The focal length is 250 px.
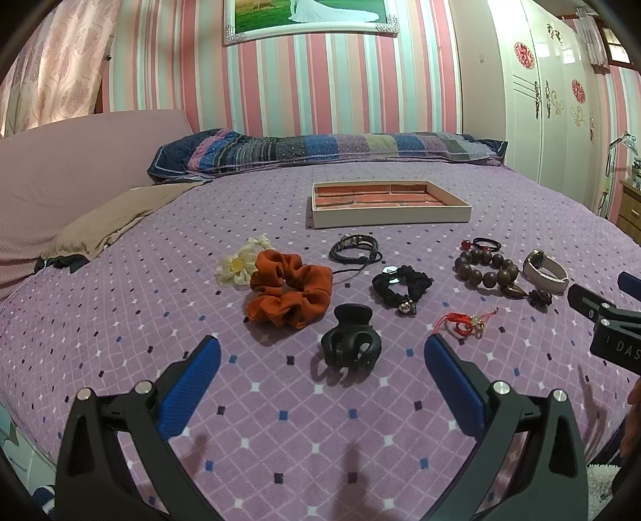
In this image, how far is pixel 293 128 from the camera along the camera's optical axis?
1.685m

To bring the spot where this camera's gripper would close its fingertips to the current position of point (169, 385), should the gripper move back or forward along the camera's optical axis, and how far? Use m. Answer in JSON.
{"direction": "back", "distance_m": 0.065}

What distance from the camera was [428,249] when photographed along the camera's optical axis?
352 mm

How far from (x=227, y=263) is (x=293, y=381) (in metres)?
0.194

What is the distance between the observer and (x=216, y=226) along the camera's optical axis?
1.665 feet

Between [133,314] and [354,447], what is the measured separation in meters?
0.297

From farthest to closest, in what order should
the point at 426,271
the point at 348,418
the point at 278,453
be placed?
1. the point at 426,271
2. the point at 348,418
3. the point at 278,453

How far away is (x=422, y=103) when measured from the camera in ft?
5.103

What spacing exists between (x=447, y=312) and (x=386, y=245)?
167mm

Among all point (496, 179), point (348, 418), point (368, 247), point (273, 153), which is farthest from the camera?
point (273, 153)

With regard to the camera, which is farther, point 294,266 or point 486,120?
point 486,120

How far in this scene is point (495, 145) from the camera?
1207 millimetres

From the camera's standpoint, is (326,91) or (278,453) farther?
(326,91)

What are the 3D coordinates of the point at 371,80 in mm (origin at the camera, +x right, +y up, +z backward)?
(389, 1397, -1481)

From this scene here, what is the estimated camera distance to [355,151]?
1182 mm

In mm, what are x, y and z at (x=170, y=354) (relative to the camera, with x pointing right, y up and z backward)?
(-151, -91, -202)

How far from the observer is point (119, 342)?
20.6cm

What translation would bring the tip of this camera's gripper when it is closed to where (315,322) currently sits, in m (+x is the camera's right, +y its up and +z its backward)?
(-0.005, -0.023, -0.106)

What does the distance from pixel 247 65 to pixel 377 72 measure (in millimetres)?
1007

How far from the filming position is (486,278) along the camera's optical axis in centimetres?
24.8

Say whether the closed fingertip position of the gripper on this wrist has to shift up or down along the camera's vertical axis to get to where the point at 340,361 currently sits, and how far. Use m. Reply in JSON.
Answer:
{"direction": "down", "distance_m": 0.041}

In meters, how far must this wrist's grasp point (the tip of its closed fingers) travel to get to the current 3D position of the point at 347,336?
0.064

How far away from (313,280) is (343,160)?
42.66 inches

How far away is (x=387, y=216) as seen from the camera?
444 mm

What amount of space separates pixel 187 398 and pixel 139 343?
0.211 meters

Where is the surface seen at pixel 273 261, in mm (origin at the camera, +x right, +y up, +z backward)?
(-51, 1, -263)

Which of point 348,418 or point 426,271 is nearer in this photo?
point 348,418
